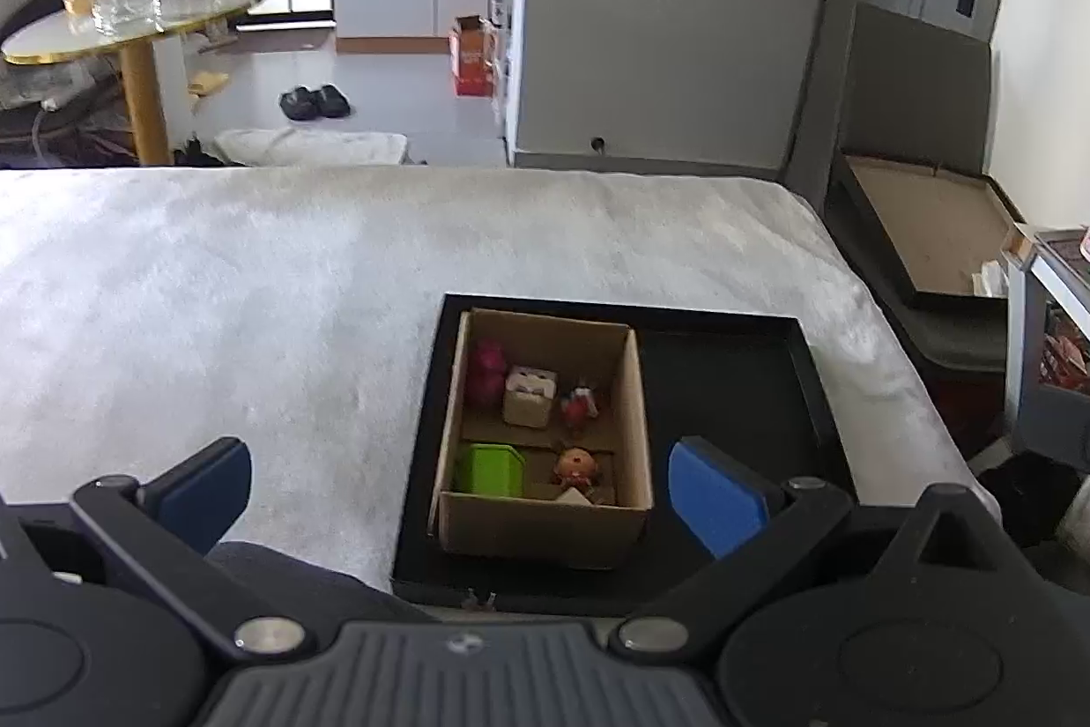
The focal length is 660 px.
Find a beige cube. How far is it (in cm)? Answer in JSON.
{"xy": [529, 396], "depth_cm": 54.6}
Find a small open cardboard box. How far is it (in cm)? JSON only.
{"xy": [626, 404], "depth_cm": 52.6}
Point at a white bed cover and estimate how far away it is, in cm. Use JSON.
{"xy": [163, 299], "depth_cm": 72.4}
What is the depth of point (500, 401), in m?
0.566
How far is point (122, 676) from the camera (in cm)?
4.9
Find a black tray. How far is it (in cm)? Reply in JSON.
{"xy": [736, 404], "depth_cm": 60.0}
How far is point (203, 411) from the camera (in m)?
0.581
